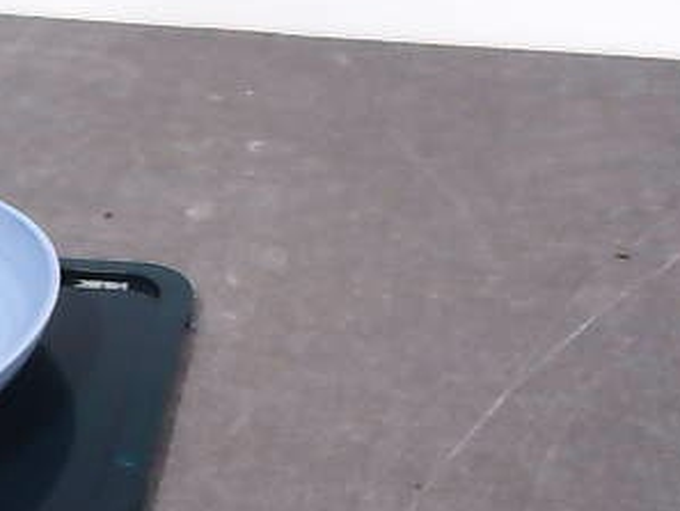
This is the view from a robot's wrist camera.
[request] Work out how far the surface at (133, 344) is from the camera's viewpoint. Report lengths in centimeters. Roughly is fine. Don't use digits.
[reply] Thirty-six centimetres.
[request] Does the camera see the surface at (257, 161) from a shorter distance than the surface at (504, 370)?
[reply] Nope.
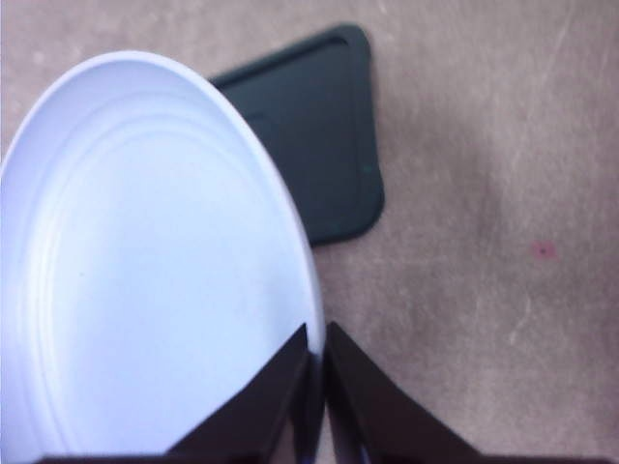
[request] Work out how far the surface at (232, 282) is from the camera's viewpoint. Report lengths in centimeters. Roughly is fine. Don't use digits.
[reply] Fifteen centimetres.
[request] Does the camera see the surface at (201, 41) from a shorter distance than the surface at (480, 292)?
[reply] Nope.
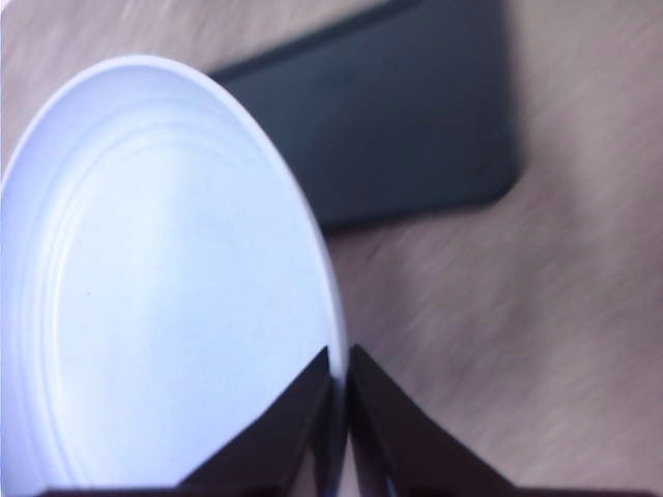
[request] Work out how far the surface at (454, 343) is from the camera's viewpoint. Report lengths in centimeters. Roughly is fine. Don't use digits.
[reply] Twenty-two centimetres.
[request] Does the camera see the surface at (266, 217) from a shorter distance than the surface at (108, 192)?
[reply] Yep.
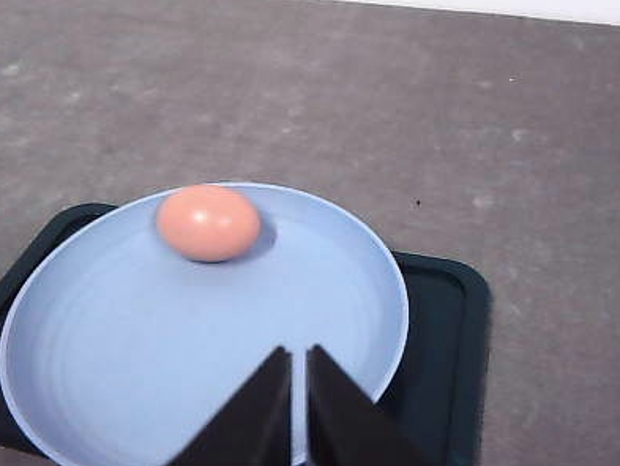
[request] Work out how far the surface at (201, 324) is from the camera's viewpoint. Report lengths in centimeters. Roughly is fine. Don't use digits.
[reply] Thirty-eight centimetres.
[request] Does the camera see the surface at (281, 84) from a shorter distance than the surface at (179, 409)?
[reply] Nope.
